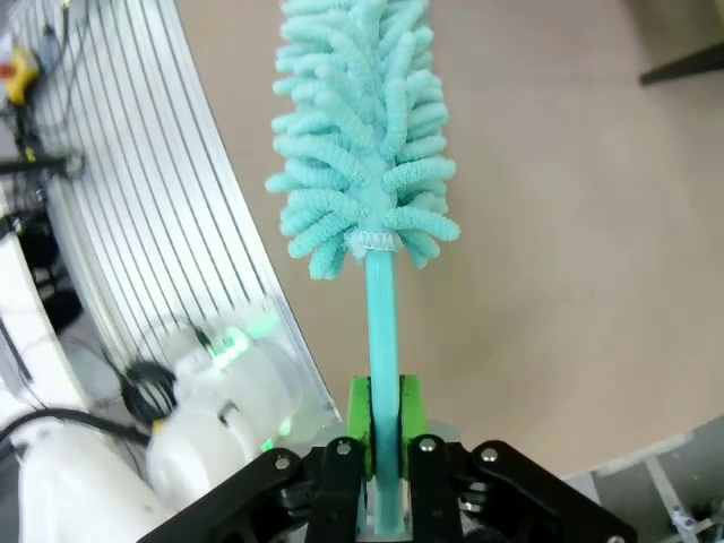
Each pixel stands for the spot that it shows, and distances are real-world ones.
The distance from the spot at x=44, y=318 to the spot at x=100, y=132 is 345 mm.
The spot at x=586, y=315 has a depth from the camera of 356 mm.
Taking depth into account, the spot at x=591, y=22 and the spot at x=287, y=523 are 414 mm apart.
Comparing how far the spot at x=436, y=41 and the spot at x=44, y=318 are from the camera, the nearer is the spot at x=436, y=41.
